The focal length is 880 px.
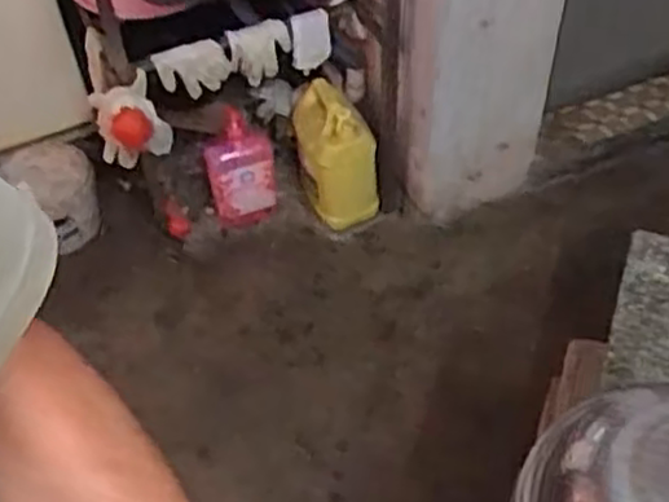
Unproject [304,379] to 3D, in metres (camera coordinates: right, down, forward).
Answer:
(-0.059, 0.255, 1.743)

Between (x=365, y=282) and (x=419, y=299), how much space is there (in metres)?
0.13

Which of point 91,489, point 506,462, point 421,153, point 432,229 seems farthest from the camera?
point 432,229

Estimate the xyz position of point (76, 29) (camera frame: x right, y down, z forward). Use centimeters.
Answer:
(-51.1, -44.1, 176.9)

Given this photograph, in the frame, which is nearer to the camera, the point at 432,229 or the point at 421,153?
the point at 421,153

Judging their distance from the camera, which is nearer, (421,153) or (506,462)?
(506,462)

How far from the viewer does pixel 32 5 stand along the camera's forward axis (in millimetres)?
1804

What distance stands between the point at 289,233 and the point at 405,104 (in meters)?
0.42

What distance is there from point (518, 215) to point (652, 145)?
374 mm

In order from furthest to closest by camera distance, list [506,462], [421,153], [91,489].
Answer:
[421,153], [506,462], [91,489]

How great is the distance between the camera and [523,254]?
1.89 metres

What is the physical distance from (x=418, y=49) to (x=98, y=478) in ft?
4.39

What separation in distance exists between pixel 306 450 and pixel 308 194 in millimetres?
636

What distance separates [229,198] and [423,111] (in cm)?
50.1

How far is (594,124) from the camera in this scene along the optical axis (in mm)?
2031

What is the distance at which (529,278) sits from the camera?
5.926 feet

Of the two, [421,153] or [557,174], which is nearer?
[421,153]

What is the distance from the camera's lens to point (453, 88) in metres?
1.66

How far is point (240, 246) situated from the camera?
1.96m

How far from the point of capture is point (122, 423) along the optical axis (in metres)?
0.46

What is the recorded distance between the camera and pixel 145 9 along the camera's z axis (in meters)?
1.62

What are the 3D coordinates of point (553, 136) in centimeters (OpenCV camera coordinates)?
(52.2, -27.4, 207.1)

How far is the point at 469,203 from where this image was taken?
1.94 m
